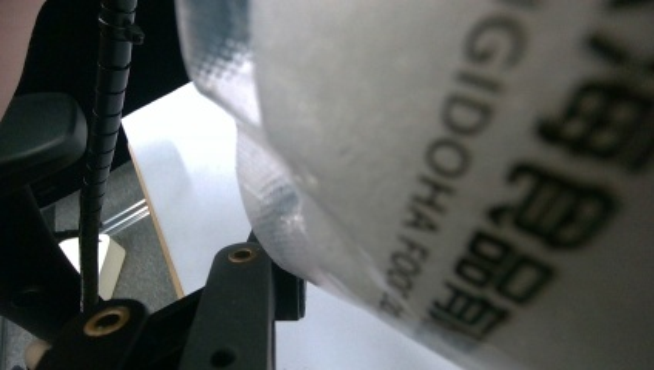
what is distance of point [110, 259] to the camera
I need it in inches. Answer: 41.4 inches, roughly.
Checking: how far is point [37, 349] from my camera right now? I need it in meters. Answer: 0.246 meters.
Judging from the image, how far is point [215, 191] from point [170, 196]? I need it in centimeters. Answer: Estimated: 4.2 centimeters.
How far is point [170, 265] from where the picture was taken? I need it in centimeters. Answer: Its depth is about 24.1 centimeters.
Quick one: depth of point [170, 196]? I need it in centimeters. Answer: Estimated at 28.1 centimeters.
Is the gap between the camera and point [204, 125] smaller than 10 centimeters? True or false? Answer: false
